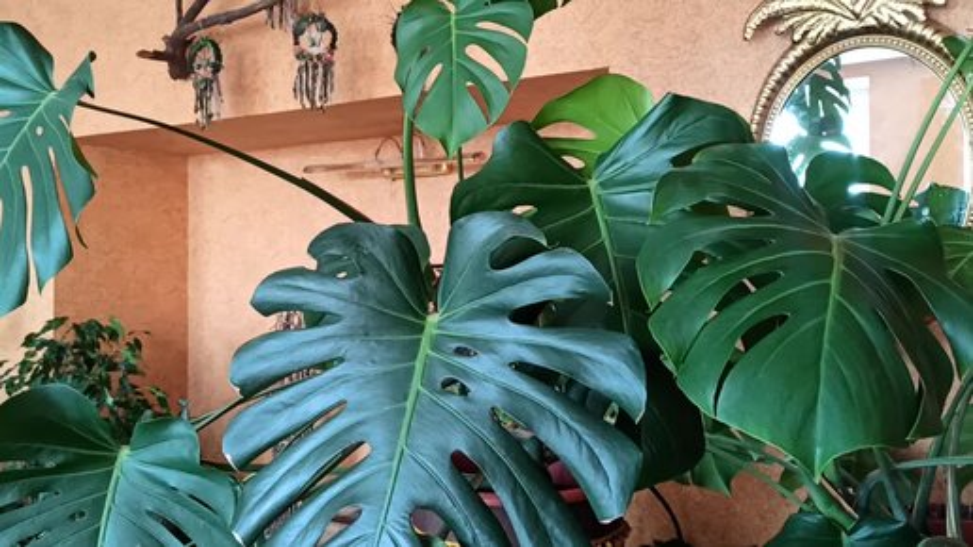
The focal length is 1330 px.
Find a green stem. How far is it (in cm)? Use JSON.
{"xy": [247, 159], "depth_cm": 171.6}
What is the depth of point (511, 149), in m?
1.651
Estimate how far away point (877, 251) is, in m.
1.468
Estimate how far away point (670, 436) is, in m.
1.500
